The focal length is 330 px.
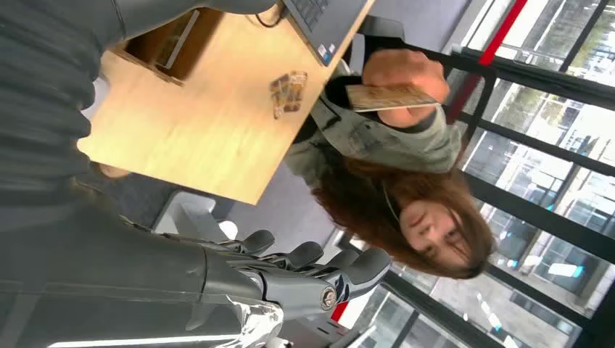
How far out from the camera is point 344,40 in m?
0.744

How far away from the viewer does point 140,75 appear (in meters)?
0.445

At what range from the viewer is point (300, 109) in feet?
2.569
